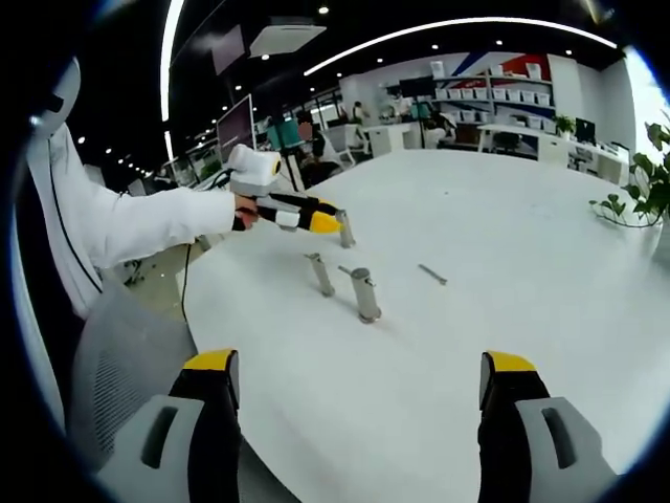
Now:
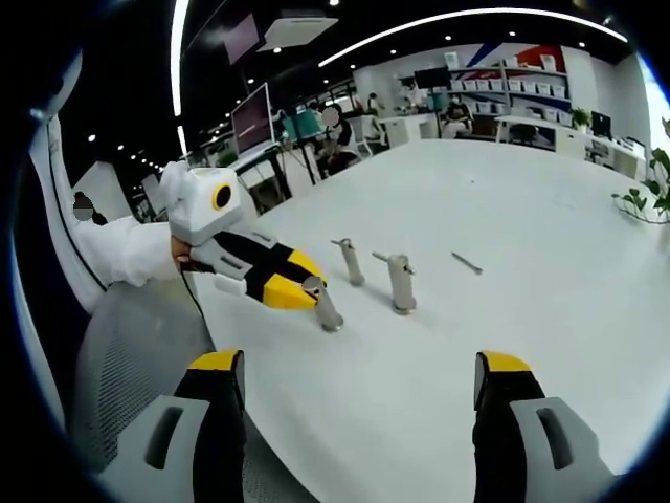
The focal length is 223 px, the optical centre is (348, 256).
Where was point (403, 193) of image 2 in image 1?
[378, 205]
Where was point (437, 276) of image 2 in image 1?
[403, 287]
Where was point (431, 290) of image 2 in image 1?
[397, 301]
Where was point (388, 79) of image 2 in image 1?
[374, 87]
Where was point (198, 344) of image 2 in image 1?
[182, 352]
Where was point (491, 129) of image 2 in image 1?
[474, 137]
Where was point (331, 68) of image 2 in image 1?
[317, 77]
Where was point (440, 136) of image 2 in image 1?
[423, 145]
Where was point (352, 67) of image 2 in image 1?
[338, 75]
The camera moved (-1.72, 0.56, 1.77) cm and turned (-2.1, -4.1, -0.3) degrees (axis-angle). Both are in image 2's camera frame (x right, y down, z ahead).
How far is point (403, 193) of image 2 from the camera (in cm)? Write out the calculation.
Same point in image 1: (378, 205)
Lens distortion: small
Without the rotation = (378, 205) rotated by (2.1, 4.1, 0.3) degrees = (395, 196)
Disparity in x = 395 - 403 = -8 px, too small to triangulate
Depth by eye ≈ 47.3 cm
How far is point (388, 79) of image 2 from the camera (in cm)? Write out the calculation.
Same point in image 1: (374, 87)
Lens distortion: too large to triangulate
Depth by eye ≈ 407.9 cm
